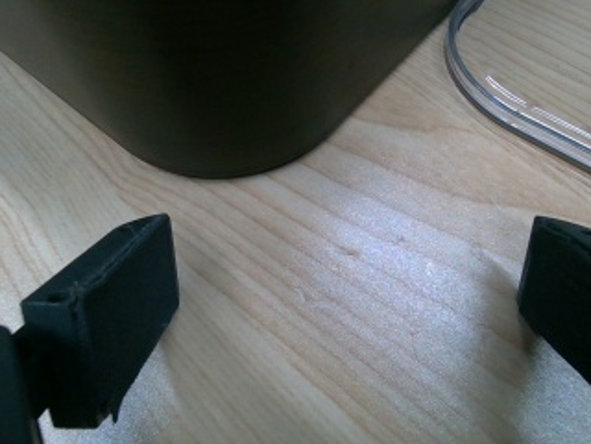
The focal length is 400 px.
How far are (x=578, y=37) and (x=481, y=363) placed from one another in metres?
0.122

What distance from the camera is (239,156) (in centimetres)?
10.5

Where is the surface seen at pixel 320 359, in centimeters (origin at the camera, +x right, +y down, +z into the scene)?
(0.6, 3.2, 9.2)

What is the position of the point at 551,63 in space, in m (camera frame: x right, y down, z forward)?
(0.087, -0.053, 0.131)

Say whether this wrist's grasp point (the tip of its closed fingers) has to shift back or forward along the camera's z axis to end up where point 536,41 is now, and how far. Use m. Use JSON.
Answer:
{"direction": "forward", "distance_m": 0.024}

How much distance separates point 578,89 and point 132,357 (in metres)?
0.148

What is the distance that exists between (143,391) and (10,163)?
0.080 m

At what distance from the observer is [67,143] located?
123mm

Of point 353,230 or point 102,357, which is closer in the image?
point 102,357

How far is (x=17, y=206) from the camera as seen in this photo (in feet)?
0.375

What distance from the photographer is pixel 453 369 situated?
0.296 ft

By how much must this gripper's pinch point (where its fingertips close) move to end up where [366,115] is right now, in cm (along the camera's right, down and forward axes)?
(0.8, -3.9, 1.2)

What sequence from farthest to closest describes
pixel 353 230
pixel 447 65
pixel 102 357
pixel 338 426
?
pixel 447 65, pixel 353 230, pixel 338 426, pixel 102 357

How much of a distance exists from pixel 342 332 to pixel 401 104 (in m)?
0.074

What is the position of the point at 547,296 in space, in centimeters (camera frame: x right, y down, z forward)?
(5.0, 1.5, 7.7)

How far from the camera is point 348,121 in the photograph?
12.3 centimetres

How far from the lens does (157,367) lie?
94 millimetres

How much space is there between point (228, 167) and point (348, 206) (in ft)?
0.112

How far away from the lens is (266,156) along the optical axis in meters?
0.109

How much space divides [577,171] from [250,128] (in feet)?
0.310

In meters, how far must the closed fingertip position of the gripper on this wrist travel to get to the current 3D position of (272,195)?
0.025

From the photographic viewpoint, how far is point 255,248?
10.6 centimetres

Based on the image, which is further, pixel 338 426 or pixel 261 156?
pixel 261 156

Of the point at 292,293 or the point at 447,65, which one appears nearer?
the point at 292,293

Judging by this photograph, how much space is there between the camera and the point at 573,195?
109mm

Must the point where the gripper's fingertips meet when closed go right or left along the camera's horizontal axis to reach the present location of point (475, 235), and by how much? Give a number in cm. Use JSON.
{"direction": "right", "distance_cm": 3.4}

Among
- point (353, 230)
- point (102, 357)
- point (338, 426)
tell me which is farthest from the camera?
point (353, 230)
